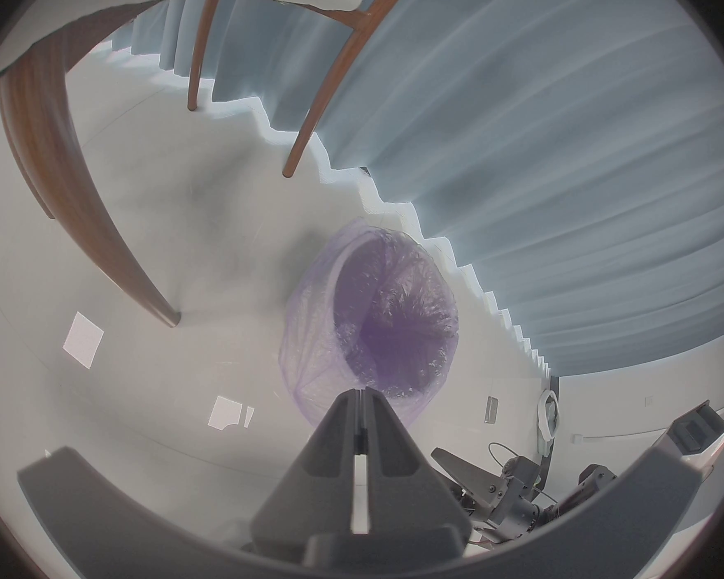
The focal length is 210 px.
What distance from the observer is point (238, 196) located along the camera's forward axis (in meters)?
0.42

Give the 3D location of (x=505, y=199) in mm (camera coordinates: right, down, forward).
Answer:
(415, -256, 518)

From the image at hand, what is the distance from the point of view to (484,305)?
96.1cm

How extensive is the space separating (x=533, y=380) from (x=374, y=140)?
5.780ft

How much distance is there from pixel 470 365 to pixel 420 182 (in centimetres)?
70.3

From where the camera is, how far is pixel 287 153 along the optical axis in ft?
1.70

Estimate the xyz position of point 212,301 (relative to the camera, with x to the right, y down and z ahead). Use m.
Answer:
(-0.286, 0.025, 0.356)

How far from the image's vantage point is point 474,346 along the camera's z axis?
2.712 feet

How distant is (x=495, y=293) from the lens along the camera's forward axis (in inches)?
38.04

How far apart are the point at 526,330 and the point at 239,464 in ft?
4.80

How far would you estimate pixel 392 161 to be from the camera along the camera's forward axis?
0.59 m

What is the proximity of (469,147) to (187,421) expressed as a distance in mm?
877

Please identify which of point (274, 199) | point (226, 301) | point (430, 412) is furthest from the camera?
point (430, 412)

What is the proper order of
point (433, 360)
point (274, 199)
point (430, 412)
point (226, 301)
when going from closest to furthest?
1. point (433, 360)
2. point (226, 301)
3. point (274, 199)
4. point (430, 412)

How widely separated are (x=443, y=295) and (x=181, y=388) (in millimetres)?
514

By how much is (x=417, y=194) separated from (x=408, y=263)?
0.41m

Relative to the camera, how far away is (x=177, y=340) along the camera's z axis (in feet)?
1.03

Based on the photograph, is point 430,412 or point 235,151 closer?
point 235,151

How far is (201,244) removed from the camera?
361 mm

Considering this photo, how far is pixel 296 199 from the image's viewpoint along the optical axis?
19.89 inches

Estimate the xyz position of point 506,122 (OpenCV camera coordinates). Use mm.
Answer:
(343, -387, 360)

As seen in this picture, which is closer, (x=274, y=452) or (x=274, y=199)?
(x=274, y=452)

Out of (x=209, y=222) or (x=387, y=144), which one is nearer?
(x=209, y=222)
